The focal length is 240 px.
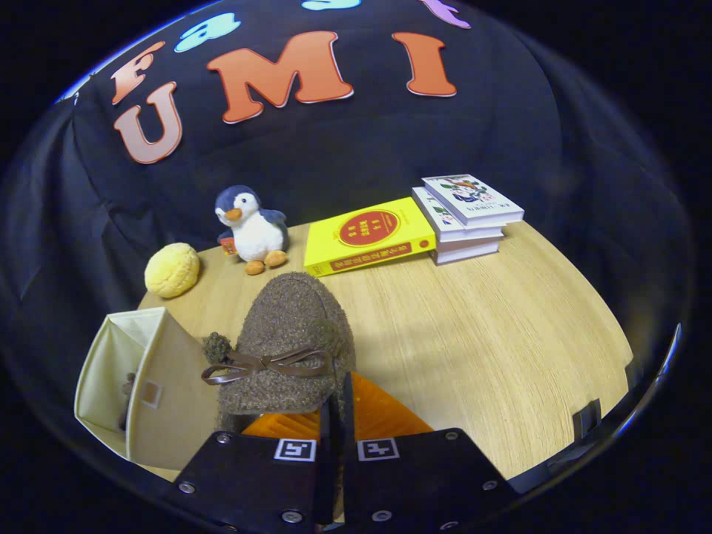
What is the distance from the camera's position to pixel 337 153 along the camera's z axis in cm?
58.9

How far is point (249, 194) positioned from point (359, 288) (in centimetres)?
33.0

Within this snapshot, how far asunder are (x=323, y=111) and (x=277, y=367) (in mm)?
644

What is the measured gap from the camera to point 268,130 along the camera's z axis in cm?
52.4

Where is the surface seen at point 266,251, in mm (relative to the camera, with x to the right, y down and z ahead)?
(-200, -41, 521)

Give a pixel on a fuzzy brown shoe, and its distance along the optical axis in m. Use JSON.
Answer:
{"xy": [291, 337], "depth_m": 0.135}

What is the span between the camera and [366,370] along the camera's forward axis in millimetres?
318

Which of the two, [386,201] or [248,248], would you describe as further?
[386,201]

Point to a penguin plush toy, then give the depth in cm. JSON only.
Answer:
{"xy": [250, 228], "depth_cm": 49.6}

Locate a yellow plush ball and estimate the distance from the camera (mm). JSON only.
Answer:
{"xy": [172, 271], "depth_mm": 467}

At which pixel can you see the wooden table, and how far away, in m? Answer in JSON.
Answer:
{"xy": [487, 334], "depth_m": 0.324}

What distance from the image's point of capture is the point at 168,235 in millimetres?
762

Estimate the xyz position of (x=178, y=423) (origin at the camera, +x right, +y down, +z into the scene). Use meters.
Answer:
(-0.208, 0.213, 0.170)

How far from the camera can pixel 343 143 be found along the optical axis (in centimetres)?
56.7

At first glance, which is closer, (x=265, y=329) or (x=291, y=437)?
(x=291, y=437)

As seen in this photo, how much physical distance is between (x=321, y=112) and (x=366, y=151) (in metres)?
0.174

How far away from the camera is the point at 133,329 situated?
25.7cm

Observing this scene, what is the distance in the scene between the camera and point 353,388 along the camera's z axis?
116 mm

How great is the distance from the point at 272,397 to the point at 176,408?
8.87 inches

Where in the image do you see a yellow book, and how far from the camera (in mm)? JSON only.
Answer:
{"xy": [368, 236], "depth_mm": 483}

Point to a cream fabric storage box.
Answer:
[142,386]

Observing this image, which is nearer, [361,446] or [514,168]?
[361,446]

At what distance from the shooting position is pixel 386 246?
0.448m
